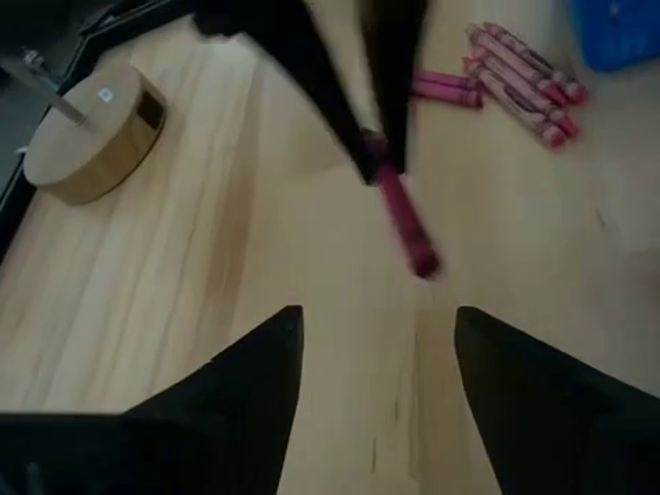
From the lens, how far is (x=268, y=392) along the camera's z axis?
2.83 inches

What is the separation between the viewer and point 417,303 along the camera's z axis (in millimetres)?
219

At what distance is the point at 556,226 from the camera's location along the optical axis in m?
0.207

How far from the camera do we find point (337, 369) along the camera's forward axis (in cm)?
22.1

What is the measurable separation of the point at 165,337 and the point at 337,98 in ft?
0.677

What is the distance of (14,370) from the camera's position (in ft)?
1.075

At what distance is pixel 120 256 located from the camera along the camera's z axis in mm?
340

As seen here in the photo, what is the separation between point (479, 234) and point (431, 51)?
14.9 centimetres

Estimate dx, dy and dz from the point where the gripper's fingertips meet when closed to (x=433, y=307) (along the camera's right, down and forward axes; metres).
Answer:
(0.037, 0.009, 0.105)

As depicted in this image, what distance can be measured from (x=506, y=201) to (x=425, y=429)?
11.8 cm

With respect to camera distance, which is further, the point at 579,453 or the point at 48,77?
the point at 48,77

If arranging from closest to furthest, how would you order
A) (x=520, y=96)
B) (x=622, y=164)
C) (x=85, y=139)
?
(x=622, y=164) < (x=520, y=96) < (x=85, y=139)

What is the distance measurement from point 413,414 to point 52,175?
0.354 meters

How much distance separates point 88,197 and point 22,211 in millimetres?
99

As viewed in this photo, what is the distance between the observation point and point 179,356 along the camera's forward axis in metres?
0.268

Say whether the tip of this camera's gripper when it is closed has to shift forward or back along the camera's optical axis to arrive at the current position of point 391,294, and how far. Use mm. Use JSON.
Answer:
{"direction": "forward", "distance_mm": 118}

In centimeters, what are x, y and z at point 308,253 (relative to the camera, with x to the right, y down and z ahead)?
(-1.2, 0.4, 26.3)

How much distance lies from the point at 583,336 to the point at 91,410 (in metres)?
0.279

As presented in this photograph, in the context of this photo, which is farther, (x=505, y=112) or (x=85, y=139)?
(x=85, y=139)

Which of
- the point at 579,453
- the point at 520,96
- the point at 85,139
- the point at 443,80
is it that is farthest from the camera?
the point at 85,139

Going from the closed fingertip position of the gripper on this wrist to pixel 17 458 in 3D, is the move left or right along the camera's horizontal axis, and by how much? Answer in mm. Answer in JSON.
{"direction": "left", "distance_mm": 37}

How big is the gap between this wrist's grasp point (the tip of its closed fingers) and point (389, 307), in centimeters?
11.7

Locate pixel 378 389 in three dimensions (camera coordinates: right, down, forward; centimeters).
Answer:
(2.3, 6.6, 20.7)

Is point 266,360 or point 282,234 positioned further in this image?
point 282,234

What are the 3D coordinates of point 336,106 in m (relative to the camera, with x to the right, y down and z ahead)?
(0.002, -0.043, 0.136)

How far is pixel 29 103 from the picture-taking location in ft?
9.261

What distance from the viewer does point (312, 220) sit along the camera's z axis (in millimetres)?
274
